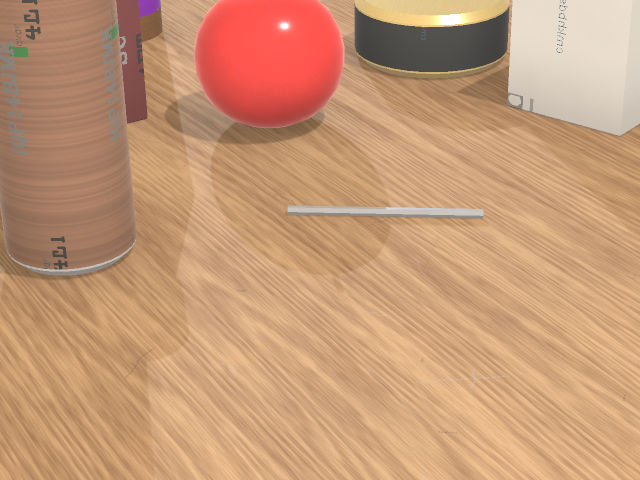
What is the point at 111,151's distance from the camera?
1.727ft

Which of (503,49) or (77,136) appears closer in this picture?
(77,136)

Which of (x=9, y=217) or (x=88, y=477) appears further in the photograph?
(x=9, y=217)

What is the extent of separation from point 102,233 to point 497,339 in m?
0.160

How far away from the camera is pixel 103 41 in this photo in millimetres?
507

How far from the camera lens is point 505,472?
0.425m

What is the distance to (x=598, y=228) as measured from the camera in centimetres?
57.1

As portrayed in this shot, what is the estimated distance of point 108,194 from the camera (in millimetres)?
532

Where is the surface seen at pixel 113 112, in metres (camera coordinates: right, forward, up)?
(-0.079, 0.522, 0.049)

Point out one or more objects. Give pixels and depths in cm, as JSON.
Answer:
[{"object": "can", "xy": [431, 36], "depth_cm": 71.6}]

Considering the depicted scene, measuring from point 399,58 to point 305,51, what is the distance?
104mm

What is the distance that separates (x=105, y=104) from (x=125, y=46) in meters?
0.154

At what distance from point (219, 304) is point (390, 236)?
87 millimetres

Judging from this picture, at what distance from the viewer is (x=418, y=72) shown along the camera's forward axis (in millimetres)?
726

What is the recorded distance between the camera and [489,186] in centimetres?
61.0

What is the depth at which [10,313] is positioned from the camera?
1.695 ft

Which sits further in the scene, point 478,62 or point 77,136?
point 478,62

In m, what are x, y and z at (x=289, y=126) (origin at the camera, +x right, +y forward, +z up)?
(-0.015, 0.675, 0.056)
